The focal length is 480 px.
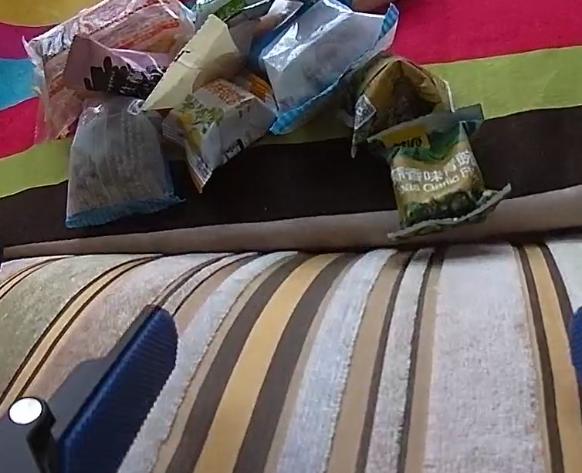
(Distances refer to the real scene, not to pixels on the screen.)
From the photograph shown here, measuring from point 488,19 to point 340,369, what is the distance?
21.6cm

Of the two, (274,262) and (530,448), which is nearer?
(530,448)

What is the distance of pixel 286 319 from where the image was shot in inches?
6.19

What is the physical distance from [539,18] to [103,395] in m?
0.27

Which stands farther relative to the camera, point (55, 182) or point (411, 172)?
point (55, 182)

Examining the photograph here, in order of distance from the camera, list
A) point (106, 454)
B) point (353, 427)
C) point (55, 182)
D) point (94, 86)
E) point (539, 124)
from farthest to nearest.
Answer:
point (55, 182), point (94, 86), point (539, 124), point (353, 427), point (106, 454)

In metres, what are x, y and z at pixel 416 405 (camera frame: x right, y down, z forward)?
(0.031, 0.045, 0.116)

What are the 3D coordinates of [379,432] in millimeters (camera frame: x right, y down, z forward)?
(20, 50, 112)

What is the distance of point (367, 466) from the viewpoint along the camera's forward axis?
0.345 ft

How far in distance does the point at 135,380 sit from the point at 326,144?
0.16m

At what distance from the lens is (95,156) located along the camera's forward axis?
246 mm

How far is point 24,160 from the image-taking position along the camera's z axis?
1.096 ft

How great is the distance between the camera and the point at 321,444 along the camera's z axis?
0.11 metres

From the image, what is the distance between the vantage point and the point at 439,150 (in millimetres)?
187

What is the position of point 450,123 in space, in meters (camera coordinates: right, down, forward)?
(0.067, -0.048, 0.190)

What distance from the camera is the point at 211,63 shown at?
0.758ft

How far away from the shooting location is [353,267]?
0.19m

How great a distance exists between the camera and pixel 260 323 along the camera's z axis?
0.516 feet

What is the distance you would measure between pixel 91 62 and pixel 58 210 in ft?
0.34

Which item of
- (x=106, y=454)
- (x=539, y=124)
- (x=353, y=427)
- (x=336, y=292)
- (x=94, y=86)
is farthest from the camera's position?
(x=94, y=86)

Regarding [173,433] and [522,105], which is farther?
[522,105]

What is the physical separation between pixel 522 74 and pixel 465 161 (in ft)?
0.26

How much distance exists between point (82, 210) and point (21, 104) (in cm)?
21.7
